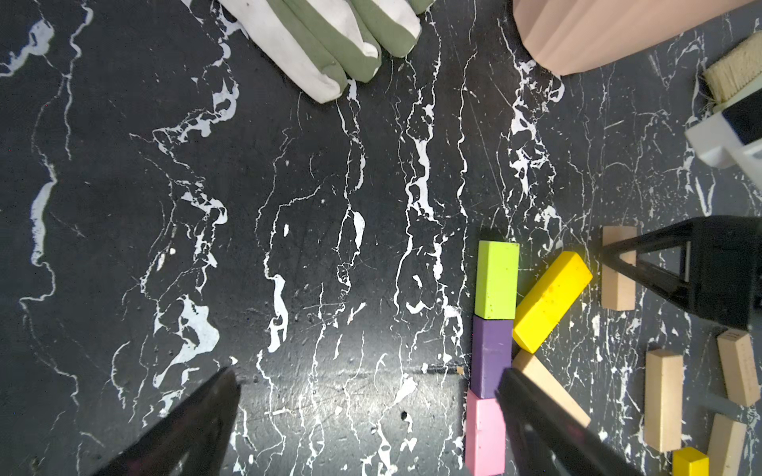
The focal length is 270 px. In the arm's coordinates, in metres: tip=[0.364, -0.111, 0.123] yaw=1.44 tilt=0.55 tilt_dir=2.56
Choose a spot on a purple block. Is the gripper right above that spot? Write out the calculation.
Purple block: at (490, 338)
Where the gripper would land: (335, 307)
Error right in the picture ≈ 0.126 m
Error up in the picture ≈ -0.028 m
Picture right, in the arm's axes = (cos(yaw), sin(yaw)) = (cos(1.44), sin(1.44)) = (0.130, 0.991)
Picture up, in the arm's axes = (-sin(yaw), cos(yaw)) = (-0.991, 0.130)
Move = error right × picture right + error up × picture up = 0.126 × (0.130, 0.991) + (-0.028) × (-0.991, 0.130) = (0.044, 0.121) m
Goal = tip + move = (0.364, -0.111) + (0.044, 0.121) = (0.408, 0.010) m
Length of the move = √(0.044² + 0.121²) = 0.129 m
Lined up (within 0.02 m)? 0.129 ≥ 0.02, so no
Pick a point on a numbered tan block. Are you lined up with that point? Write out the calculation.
Numbered tan block: at (662, 432)
Where the gripper would land: (335, 307)
Error right in the picture ≈ 0.324 m
Error up in the picture ≈ -0.132 m
Picture right, in the arm's axes = (cos(yaw), sin(yaw)) = (cos(1.44), sin(1.44)) = (0.130, 0.991)
Picture up, in the arm's axes = (-sin(yaw), cos(yaw)) = (-0.991, 0.130)
Move = error right × picture right + error up × picture up = 0.324 × (0.130, 0.991) + (-0.132) × (-0.991, 0.130) = (0.173, 0.304) m
Goal = tip + move = (0.364, -0.111) + (0.173, 0.304) = (0.537, 0.193) m
Length of the move = √(0.173² + 0.304²) = 0.350 m
Lined up (within 0.02 m)? 0.350 ≥ 0.02, so no
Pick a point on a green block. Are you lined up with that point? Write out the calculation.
Green block: at (498, 255)
Where the gripper would land: (335, 307)
Error right in the picture ≈ 0.133 m
Error up in the picture ≈ 0.036 m
Picture right, in the arm's axes = (cos(yaw), sin(yaw)) = (cos(1.44), sin(1.44)) = (0.130, 0.991)
Picture up, in the arm's axes = (-sin(yaw), cos(yaw)) = (-0.991, 0.130)
Move = error right × picture right + error up × picture up = 0.133 × (0.130, 0.991) + 0.036 × (-0.991, 0.130) = (-0.018, 0.136) m
Goal = tip + move = (0.364, -0.111) + (-0.018, 0.136) = (0.346, 0.025) m
Length of the move = √((-0.018)² + 0.136²) = 0.137 m
Lined up (within 0.02 m)? 0.137 ≥ 0.02, so no
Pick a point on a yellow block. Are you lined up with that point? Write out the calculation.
Yellow block: at (541, 311)
Where the gripper would land: (335, 307)
Error right in the picture ≈ 0.177 m
Error up in the picture ≈ -0.011 m
Picture right, in the arm's axes = (cos(yaw), sin(yaw)) = (cos(1.44), sin(1.44)) = (0.130, 0.991)
Picture up, in the arm's axes = (-sin(yaw), cos(yaw)) = (-0.991, 0.130)
Move = error right × picture right + error up × picture up = 0.177 × (0.130, 0.991) + (-0.011) × (-0.991, 0.130) = (0.034, 0.174) m
Goal = tip + move = (0.364, -0.111) + (0.034, 0.174) = (0.398, 0.063) m
Length of the move = √(0.034² + 0.174²) = 0.177 m
Lined up (within 0.02 m)? 0.177 ≥ 0.02, so no
